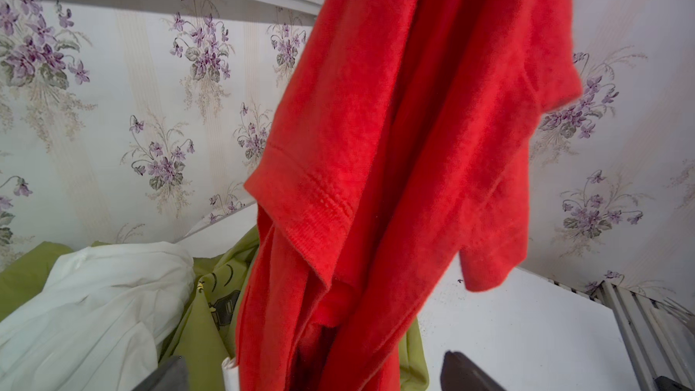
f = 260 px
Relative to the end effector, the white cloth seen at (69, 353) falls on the left.
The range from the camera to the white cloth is one hundred ninety-six millimetres.
